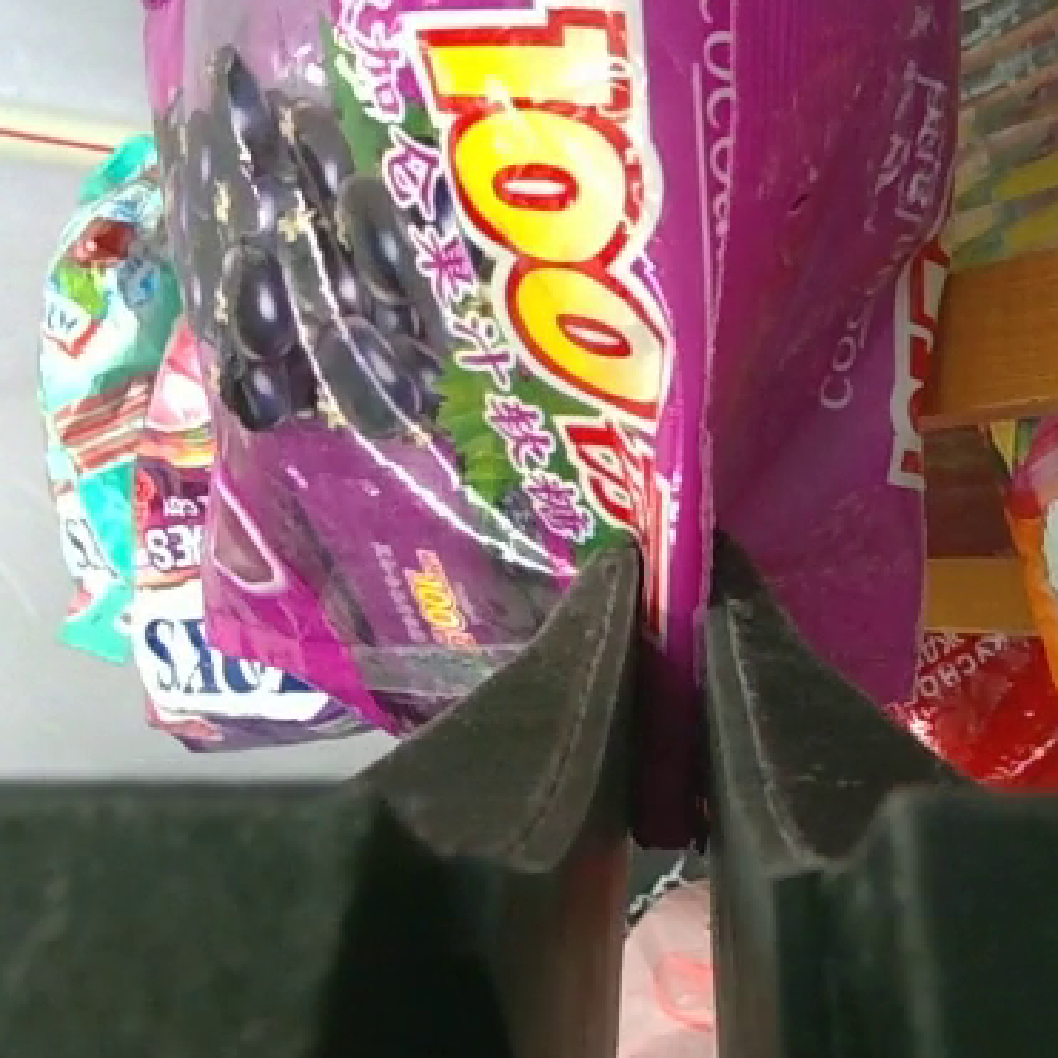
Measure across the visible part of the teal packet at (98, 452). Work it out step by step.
Physical size ≈ 17.0 cm
Edges: (82, 648), (123, 148)
Size in the image = √((123 − 82)² + (648 − 148)²) = 502 px
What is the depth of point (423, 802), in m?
0.074
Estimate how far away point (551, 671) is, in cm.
10.0
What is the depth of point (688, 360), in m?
0.121
